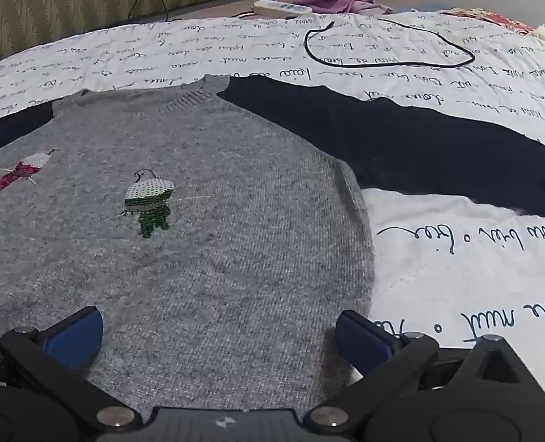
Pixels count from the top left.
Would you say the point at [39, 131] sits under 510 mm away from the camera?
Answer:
Yes.
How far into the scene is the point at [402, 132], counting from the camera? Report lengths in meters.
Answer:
0.289 m.
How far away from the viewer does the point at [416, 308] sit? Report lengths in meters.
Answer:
0.172 m.
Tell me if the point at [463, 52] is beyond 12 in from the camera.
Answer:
Yes.
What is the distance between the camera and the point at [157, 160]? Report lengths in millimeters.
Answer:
268 mm.
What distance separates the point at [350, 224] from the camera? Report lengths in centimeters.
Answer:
20.3 cm.
